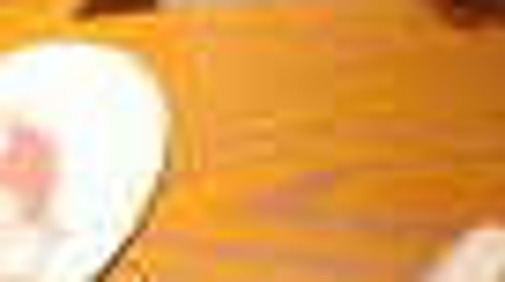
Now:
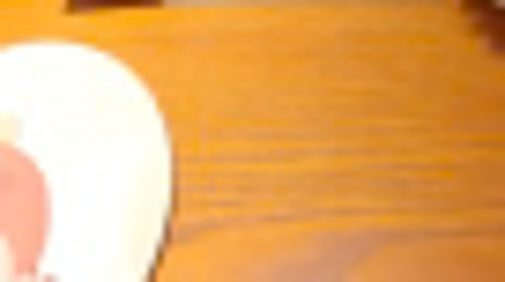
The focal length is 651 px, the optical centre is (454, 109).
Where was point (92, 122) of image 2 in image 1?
[98, 99]
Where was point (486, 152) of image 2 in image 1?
[442, 100]
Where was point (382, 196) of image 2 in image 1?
[352, 138]
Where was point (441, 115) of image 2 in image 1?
[403, 75]
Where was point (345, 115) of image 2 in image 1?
[320, 80]
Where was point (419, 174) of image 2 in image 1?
[384, 120]
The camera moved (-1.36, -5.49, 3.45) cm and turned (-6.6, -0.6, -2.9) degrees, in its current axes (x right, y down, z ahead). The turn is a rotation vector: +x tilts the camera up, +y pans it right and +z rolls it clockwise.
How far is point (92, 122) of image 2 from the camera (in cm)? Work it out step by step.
In image 1: (98, 99)
Lens distortion: too large to triangulate
Depth ≈ 26.6 cm
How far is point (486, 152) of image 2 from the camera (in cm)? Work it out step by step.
In image 1: (442, 100)
Lens distortion: small
With the camera's turn undone = (442, 100) rotated by (6.6, 0.6, 2.9) degrees = (451, 24)
Disparity in y = 24 - 152 = -128 px
Pixels from centre = 24 - 109 = -85 px
Depth = (focal length * move down - pixels from centre * move ahead) / disparity = (651 * (-5.49) - (-85) * 3.45) / (-128) = (-3573.99 - (-293.25)) / (-128) = -3280.74 / (-128) = 25.6 cm
